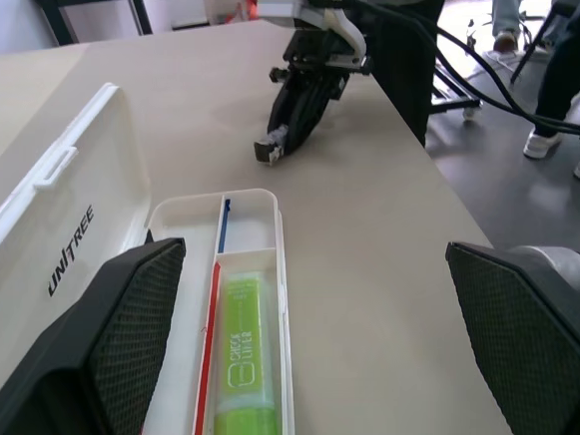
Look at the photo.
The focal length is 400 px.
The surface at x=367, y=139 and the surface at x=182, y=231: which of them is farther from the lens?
surface at x=367, y=139

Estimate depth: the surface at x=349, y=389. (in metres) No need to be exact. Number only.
0.18

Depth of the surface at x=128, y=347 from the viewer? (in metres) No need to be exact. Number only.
0.07

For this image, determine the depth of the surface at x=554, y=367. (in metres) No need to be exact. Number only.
0.06

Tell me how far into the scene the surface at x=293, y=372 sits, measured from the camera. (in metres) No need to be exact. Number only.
0.19

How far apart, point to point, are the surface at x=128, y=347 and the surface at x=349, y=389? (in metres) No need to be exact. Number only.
0.14

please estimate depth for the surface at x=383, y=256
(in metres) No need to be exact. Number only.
0.25

